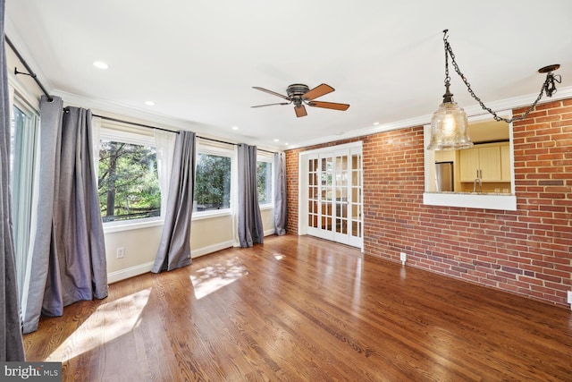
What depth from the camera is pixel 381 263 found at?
362 cm

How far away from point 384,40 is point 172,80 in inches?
75.7

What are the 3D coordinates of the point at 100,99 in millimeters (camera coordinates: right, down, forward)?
(-2191, -1077, 2646)

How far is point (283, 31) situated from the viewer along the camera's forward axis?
151cm

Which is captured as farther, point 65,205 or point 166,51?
point 65,205

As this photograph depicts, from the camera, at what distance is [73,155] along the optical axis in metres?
2.37

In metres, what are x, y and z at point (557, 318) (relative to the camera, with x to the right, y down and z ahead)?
(2.60, 1.22, 2.15)

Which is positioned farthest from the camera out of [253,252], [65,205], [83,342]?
[253,252]

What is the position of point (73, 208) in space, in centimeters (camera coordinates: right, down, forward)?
(-228, 19, 241)

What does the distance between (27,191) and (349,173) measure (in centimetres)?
448

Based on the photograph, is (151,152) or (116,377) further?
(151,152)

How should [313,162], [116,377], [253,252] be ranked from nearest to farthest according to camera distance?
[116,377] < [253,252] < [313,162]

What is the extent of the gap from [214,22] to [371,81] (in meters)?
1.51

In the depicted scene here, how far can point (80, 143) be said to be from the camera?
2430 mm

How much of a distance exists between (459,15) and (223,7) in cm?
142

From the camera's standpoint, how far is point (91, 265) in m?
2.49

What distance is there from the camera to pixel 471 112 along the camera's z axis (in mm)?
2900

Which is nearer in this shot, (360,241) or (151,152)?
(151,152)

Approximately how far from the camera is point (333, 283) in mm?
2904

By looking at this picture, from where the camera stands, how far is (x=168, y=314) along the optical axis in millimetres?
2197

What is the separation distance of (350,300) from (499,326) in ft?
4.23

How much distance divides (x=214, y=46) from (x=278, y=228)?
4283 mm

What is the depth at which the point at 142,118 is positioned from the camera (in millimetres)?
3119
